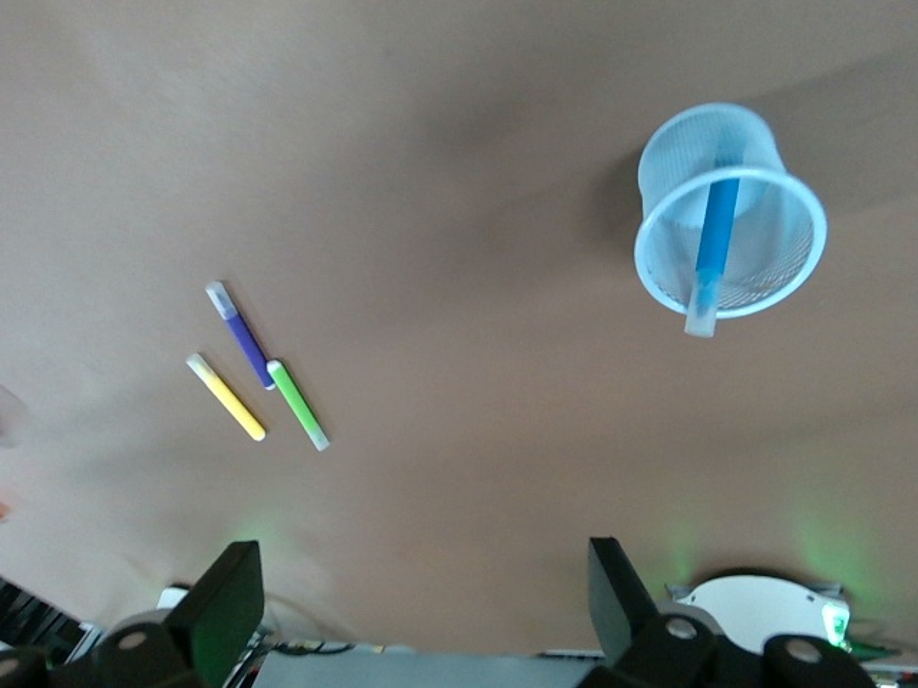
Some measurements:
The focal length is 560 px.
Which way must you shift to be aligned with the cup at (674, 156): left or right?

To grasp the cup at (674, 156), the jaws have to slide right.

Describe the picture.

A robot's gripper is above a pale surface with three loose markers on the left and a light blue mesh cup holding a blue marker at the upper right.

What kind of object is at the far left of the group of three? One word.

Marker

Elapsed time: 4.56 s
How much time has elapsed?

4.56 seconds

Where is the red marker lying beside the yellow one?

There is no red marker beside the yellow one; the markers near it are purple-blue and green.

